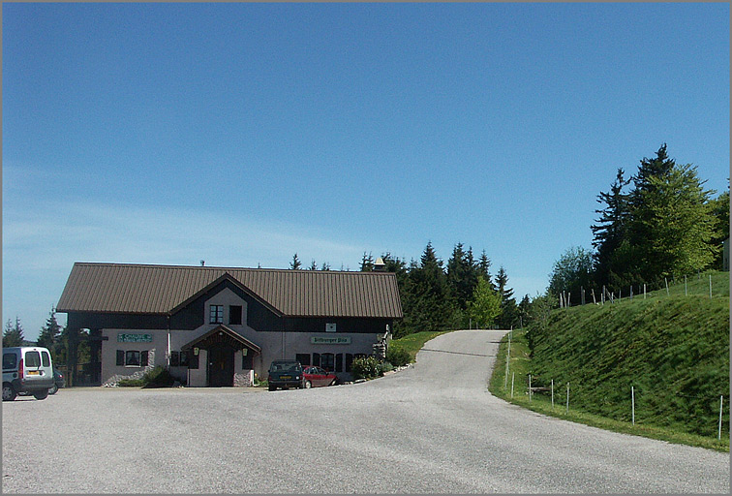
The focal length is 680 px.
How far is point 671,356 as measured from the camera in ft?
86.1

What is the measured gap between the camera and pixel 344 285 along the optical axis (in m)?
48.5

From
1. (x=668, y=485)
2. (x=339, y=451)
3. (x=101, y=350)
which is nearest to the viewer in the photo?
(x=668, y=485)

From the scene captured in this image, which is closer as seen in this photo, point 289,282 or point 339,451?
point 339,451

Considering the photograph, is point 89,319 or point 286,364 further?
point 89,319

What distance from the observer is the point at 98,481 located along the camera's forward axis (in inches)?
416

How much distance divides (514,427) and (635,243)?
58642mm

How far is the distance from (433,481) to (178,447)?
579cm

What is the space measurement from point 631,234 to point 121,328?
54120mm

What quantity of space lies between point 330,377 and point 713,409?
21472 mm

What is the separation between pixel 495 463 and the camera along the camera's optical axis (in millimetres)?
12453

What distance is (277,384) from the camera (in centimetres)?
3509

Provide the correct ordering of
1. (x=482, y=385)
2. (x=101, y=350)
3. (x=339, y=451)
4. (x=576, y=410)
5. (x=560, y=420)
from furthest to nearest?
1. (x=101, y=350)
2. (x=482, y=385)
3. (x=576, y=410)
4. (x=560, y=420)
5. (x=339, y=451)

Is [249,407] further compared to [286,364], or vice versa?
[286,364]

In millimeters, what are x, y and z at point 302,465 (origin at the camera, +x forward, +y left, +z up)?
(12078, 1131, -3877)

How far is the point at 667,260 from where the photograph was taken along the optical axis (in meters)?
60.8

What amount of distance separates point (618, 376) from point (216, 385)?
80.8ft

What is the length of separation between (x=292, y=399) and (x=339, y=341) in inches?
748

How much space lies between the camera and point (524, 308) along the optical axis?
63344mm

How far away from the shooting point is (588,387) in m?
28.4

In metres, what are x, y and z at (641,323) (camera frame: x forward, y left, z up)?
(32.69, -13.30, -3.62)

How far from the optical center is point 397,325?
73.9m

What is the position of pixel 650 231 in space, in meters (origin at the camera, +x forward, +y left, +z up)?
(64.94, -27.25, 1.62)
